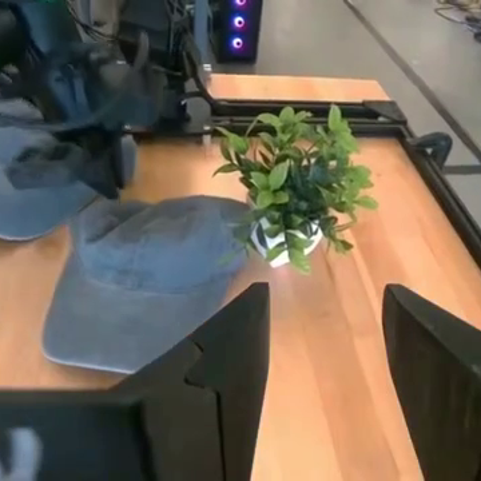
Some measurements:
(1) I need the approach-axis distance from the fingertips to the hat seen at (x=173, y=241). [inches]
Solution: 11.4 in.
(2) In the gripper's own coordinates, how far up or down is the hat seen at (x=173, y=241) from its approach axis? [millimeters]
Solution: Down 90 mm.
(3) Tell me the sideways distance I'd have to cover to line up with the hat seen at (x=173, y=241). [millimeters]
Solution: Left 120 mm.
